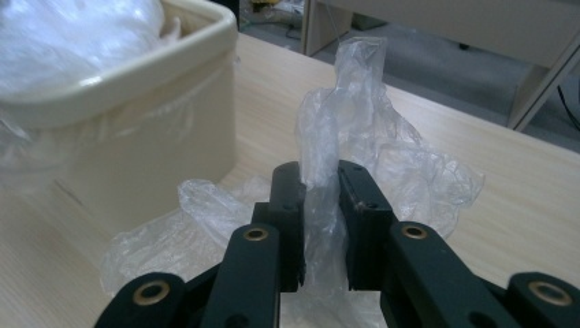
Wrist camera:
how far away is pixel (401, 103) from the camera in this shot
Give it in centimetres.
41.3 centimetres
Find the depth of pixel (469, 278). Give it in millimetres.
55 millimetres
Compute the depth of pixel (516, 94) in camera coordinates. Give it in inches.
62.3 inches
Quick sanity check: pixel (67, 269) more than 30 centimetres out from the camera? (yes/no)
No
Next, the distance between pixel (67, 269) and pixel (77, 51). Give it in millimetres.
165 millimetres
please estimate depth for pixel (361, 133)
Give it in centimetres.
14.3 centimetres
